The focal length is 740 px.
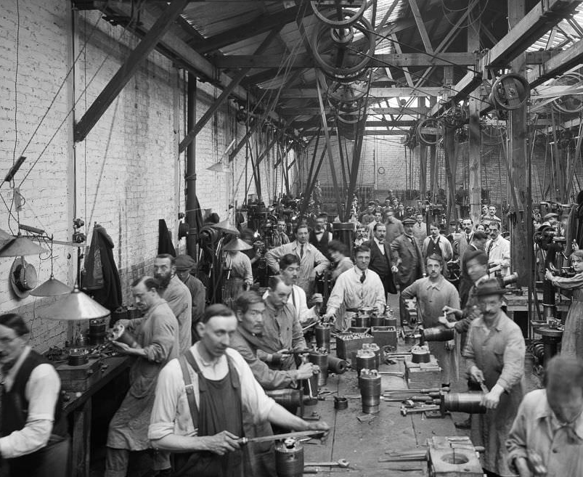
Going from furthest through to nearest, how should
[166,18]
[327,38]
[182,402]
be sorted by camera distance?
1. [327,38]
2. [166,18]
3. [182,402]

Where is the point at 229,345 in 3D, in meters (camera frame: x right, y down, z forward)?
(-0.38, 0.66, 4.55)

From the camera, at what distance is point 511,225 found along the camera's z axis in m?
11.0

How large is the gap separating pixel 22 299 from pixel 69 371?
3.67ft

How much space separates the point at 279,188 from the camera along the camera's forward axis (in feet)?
89.9

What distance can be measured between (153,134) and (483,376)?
25.4ft

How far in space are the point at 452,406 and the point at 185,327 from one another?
305 centimetres

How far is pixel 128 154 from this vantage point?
410 inches

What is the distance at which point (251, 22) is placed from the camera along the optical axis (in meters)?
12.6

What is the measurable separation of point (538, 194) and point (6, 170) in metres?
27.6

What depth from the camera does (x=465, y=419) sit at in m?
5.98

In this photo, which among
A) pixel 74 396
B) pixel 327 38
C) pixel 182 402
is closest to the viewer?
pixel 182 402

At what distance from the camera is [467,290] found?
374 inches

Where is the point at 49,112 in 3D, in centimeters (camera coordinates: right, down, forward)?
(-250, -129, 792)

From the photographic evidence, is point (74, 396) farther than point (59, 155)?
No

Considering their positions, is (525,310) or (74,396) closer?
(74,396)

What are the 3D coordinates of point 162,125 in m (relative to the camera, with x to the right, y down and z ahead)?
(-2.08, -1.82, 12.24)

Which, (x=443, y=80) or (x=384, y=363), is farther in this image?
(x=443, y=80)

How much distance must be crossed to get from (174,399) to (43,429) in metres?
0.75

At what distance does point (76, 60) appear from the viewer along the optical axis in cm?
859

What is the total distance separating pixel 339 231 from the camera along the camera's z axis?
10.9 m

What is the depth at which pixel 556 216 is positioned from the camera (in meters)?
12.7

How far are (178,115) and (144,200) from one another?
2624 millimetres
